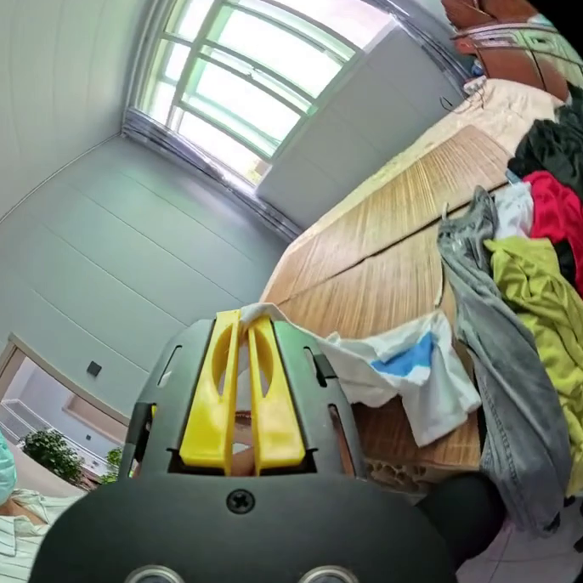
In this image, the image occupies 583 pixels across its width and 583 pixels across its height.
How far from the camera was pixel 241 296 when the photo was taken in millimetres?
2498

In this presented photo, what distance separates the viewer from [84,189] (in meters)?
1.837

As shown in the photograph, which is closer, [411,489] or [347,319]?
[411,489]

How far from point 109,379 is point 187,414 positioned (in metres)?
2.102

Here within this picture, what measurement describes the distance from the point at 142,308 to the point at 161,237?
0.803 m

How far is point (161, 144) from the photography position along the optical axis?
2.380m

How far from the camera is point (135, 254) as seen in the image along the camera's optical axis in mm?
1970

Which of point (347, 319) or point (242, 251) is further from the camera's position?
point (242, 251)

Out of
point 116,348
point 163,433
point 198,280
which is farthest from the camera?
point 198,280

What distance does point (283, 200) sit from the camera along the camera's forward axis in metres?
2.729

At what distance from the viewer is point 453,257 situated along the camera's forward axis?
1.679 ft

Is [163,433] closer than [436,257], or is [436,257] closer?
[163,433]

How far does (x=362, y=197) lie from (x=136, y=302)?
2.010 m

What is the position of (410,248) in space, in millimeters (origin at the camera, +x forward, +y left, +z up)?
(813, -430, 160)

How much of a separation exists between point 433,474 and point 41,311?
256.4cm

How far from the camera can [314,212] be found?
2696mm

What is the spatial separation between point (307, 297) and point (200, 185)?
2.357 metres

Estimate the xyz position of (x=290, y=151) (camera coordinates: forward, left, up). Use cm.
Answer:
(226.4, -3.6, 144.4)

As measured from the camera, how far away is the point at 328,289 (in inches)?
44.25

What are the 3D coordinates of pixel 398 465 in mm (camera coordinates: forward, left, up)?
(388, -240, -344)

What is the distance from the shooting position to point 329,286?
3.706ft

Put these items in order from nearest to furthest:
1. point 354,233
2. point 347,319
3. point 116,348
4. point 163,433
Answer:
1. point 163,433
2. point 347,319
3. point 354,233
4. point 116,348

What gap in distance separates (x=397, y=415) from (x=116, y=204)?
2.878 meters
